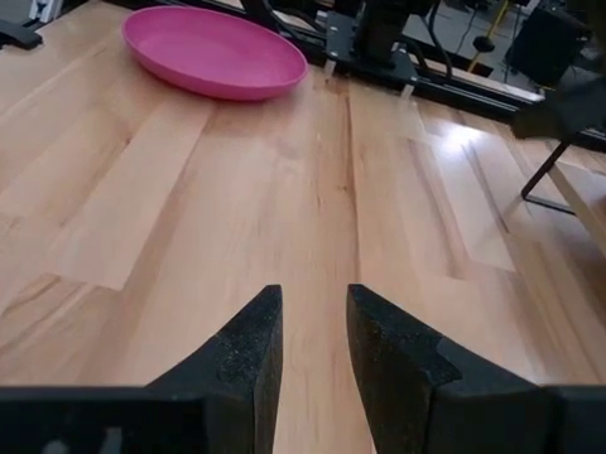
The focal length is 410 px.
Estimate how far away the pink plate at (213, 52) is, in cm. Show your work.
Actual size ≈ 19.0 cm
Edge pixels: (123, 29), (301, 79)
Size in the image = √((301 - 123)² + (79 - 29)²) = 185 px
Distance = focal length · actual size / size in the image = 410 · 19.0 / 185 = 42.1 cm
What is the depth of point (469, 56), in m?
1.19
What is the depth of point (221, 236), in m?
0.27
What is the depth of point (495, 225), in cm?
36.5
